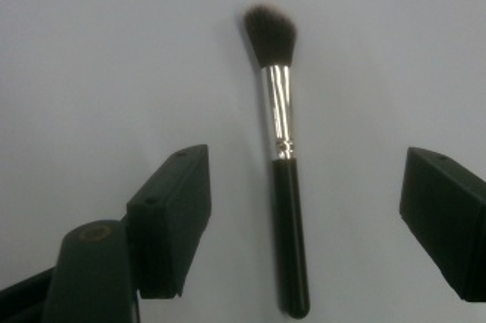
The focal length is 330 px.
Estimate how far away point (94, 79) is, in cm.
13.9
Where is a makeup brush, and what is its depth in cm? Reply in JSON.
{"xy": [272, 30], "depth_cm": 16.2}
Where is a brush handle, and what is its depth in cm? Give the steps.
Location: (291, 253)
Opposite edges: (278, 239), (304, 237)
Size in pixels = sqrt((304 - 278)^2 + (239 - 237)^2) = 26 px
Actual size: about 1.2 cm
Distance from the camera = focal length * actual size / size in pixels = 330 * 1.2 / 26 = 15.2 cm
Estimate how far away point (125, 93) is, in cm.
14.4
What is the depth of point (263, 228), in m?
0.16
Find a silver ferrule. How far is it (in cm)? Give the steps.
Location: (276, 73)
Opposite edges: (274, 65), (282, 159)
Size in pixels = sqrt((282 - 274)^2 + (159 - 65)^2) = 94 px
Actual size: about 4.7 cm
Distance from the camera = focal length * actual size / size in pixels = 330 * 4.7 / 94 = 16.5 cm
